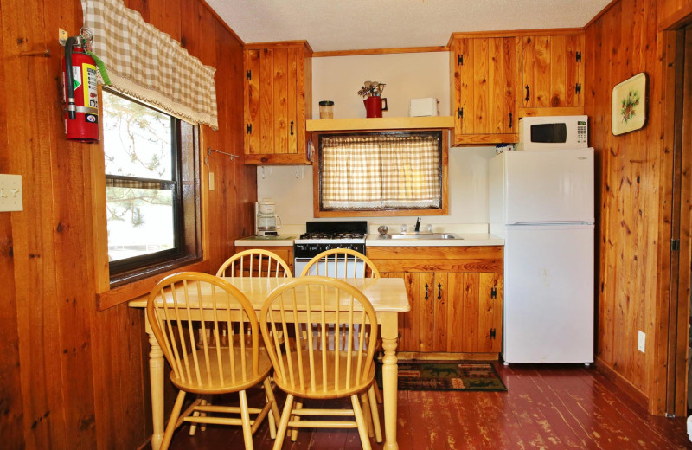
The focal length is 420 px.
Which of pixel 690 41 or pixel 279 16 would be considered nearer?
pixel 690 41

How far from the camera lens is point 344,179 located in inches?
146

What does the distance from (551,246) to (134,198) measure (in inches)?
104

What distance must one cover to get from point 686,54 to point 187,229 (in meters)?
2.96

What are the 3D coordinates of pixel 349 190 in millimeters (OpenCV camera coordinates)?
(34, -302, 3701)

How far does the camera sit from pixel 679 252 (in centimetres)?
225

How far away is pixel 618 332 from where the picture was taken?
8.84ft

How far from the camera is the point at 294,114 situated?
3.33 metres

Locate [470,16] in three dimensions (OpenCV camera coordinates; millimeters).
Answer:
(854, -1436, 2883)

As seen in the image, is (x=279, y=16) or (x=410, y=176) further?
(x=410, y=176)

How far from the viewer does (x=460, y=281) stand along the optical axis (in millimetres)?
3057

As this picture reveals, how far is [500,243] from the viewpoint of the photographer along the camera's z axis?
2.99 metres

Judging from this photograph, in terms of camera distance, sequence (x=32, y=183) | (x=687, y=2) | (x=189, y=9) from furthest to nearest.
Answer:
1. (x=189, y=9)
2. (x=687, y=2)
3. (x=32, y=183)

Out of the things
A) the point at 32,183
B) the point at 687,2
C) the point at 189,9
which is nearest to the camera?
the point at 32,183

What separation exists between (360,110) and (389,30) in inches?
28.1

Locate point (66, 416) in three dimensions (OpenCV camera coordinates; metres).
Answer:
(-1.03, 0.70, 1.54)

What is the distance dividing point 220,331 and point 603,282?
8.46ft

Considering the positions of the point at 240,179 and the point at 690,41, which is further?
the point at 240,179

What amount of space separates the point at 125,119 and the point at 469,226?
2.68 m

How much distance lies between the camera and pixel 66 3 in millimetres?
1553

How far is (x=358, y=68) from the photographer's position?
363 cm

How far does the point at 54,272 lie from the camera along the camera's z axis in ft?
4.89

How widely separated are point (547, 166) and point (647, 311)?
1080 mm
